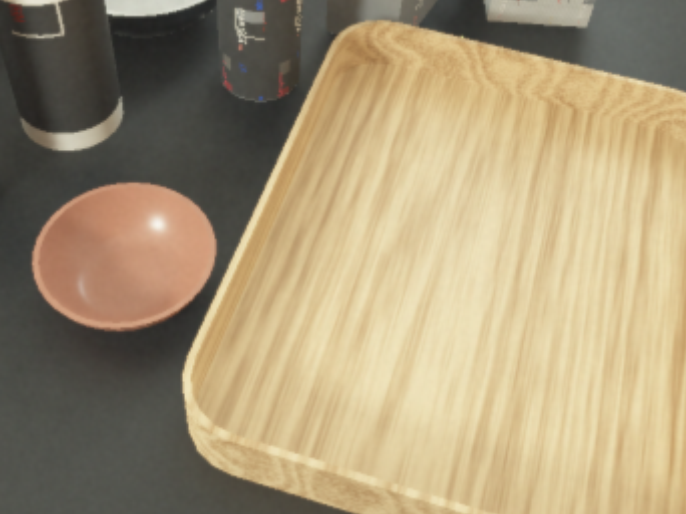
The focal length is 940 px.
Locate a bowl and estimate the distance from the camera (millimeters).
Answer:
(125, 255), 529 millimeters

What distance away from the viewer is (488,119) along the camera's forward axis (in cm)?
61.3

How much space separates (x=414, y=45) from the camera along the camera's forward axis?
0.619 meters

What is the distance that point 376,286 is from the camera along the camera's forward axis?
0.529 m

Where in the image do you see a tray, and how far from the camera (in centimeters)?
[482, 308], 52.5 centimeters

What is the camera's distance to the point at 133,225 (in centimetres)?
53.4

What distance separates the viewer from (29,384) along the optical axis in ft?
1.585

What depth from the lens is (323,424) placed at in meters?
0.477
